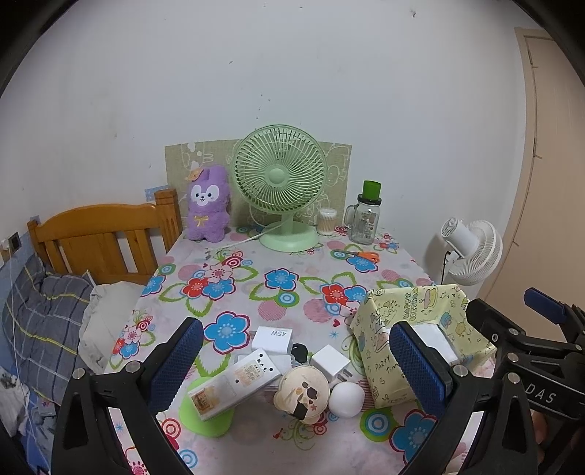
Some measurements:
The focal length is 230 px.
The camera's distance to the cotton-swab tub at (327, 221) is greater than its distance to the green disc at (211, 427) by forty-seven centimetres.
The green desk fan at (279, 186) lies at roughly forty-seven centimetres from the camera.
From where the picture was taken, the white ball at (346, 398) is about twenty-four centimetres away.
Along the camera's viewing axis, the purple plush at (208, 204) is fifty-eight centimetres out.
